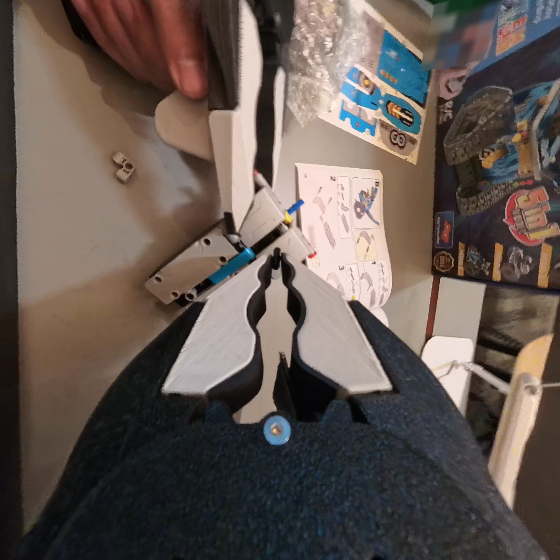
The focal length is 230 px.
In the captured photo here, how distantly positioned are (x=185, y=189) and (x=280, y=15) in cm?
12.8

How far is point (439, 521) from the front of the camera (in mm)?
40

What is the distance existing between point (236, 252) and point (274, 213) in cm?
3.6

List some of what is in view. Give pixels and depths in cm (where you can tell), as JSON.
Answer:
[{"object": "small black pin", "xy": [276, 256]}, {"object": "sticker sheet", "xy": [385, 100], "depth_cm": 28.5}, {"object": "loose grey connector", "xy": [123, 166], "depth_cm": 17.3}, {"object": "assembly", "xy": [194, 263], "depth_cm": 16.1}]

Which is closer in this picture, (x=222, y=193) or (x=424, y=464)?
(x=424, y=464)

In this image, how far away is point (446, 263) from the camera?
13.98 inches

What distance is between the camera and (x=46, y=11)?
0.149m

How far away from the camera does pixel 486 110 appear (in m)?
0.279

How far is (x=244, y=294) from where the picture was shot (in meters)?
0.098

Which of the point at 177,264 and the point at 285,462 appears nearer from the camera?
the point at 285,462

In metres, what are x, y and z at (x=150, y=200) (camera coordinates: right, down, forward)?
(-0.105, -0.065, 0.191)

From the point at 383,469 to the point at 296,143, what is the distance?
0.264 meters

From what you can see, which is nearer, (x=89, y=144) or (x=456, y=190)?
(x=89, y=144)

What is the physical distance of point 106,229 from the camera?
0.591 feet

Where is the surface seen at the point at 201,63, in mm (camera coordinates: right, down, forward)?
(-38, -105, 114)

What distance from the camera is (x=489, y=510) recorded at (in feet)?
0.143

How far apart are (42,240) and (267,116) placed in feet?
0.582

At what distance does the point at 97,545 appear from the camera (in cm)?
3.8
